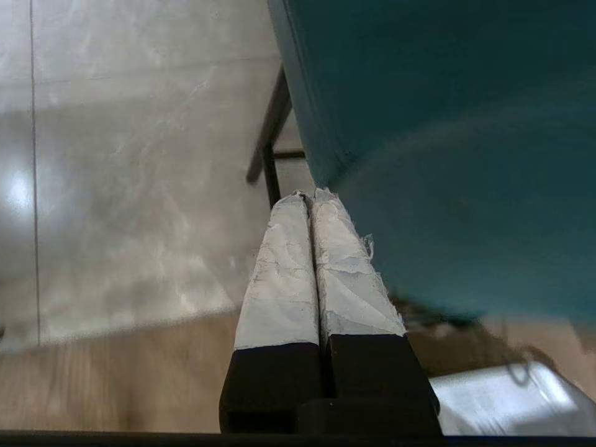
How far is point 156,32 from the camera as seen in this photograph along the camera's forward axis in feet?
3.392

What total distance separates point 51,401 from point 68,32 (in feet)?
2.852

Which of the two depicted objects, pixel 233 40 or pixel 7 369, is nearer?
pixel 7 369

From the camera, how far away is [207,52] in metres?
1.039

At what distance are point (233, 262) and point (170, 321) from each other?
17.5cm

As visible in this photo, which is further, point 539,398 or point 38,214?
point 38,214

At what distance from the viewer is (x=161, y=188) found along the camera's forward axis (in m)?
0.887

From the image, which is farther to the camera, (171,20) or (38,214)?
(171,20)

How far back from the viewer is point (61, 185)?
0.850m

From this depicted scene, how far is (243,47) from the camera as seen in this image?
106.2 cm

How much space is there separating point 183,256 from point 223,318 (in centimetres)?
15.6

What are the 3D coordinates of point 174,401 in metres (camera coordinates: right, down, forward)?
(-0.234, 0.338, 0.748)

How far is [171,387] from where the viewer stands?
2.478ft

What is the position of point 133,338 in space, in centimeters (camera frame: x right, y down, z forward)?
(-32.3, 22.6, 77.1)

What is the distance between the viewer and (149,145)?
0.918 meters

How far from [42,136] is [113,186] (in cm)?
20.7

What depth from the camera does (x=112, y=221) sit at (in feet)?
2.761

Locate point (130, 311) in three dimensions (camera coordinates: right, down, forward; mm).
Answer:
(-335, 176, 787)

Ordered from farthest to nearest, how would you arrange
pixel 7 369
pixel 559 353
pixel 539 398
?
pixel 559 353
pixel 7 369
pixel 539 398

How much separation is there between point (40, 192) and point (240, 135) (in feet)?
1.509

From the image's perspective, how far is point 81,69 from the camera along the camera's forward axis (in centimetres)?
95.9

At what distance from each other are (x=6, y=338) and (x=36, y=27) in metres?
0.763

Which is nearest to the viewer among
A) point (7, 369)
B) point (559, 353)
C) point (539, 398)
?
point (539, 398)
